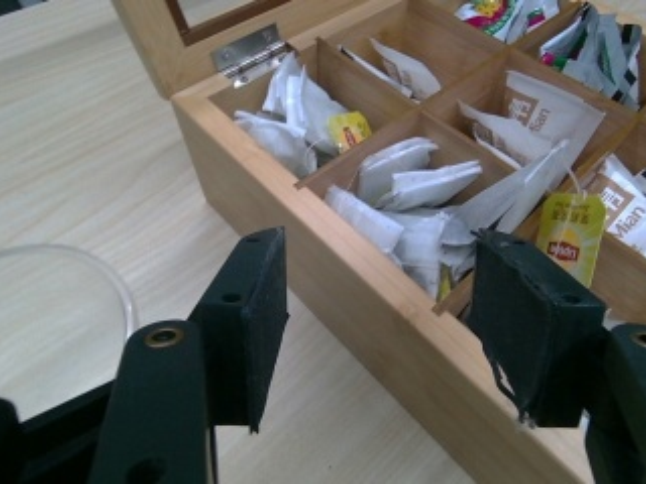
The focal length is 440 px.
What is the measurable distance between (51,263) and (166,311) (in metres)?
0.07

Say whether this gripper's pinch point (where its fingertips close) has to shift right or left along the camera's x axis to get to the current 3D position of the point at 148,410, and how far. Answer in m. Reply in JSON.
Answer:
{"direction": "left", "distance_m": 0.038}

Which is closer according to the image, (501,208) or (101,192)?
(501,208)

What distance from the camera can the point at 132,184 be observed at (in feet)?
0.88

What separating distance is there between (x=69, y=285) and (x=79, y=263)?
0.044 feet

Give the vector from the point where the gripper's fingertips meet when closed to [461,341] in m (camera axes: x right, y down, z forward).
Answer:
(0.027, 0.025, 0.022)

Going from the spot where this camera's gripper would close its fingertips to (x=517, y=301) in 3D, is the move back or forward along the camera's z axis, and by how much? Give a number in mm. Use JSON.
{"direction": "back", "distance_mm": 31}

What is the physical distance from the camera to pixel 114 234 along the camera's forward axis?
248mm

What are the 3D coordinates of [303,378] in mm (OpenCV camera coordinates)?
(-9, 63, 202)

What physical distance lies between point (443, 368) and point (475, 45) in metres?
0.18

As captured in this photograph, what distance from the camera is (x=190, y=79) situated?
20.3 cm

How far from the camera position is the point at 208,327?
73 mm

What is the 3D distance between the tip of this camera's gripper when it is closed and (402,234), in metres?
0.07

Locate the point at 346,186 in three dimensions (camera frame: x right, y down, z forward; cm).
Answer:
(1.0, -2.3, 18.6)

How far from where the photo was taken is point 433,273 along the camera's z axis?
0.17 meters

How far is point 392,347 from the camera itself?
16.2cm

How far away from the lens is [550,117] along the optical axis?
20.9 centimetres

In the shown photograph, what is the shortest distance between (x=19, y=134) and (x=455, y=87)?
27.8 centimetres

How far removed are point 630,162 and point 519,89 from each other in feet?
0.20

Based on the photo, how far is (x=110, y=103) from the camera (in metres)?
0.31

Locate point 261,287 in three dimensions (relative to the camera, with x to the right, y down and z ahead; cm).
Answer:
(-1.1, 0.8, 8.1)

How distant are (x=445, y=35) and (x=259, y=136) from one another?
0.13 m

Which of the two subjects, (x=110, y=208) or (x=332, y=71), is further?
(x=110, y=208)

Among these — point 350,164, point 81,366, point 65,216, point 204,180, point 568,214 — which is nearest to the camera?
point 568,214

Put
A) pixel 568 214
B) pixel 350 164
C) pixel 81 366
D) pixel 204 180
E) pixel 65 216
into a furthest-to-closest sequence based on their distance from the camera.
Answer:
pixel 65 216 > pixel 204 180 > pixel 81 366 > pixel 350 164 > pixel 568 214

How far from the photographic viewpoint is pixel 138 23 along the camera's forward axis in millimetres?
183

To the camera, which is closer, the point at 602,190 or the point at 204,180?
the point at 602,190
